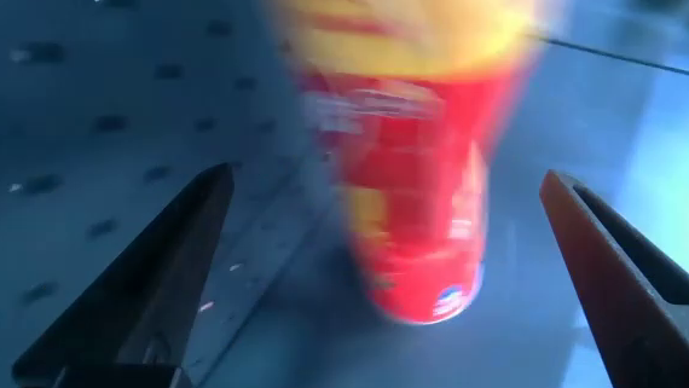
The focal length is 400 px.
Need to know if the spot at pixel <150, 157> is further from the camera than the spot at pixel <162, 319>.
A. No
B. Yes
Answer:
B.
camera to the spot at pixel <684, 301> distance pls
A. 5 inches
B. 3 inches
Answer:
B.
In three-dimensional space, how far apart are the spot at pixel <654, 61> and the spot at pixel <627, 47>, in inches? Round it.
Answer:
1 inch.
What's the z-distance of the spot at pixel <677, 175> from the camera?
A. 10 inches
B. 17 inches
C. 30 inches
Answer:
A.
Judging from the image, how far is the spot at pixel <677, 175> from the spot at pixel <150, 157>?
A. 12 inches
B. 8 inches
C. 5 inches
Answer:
A.
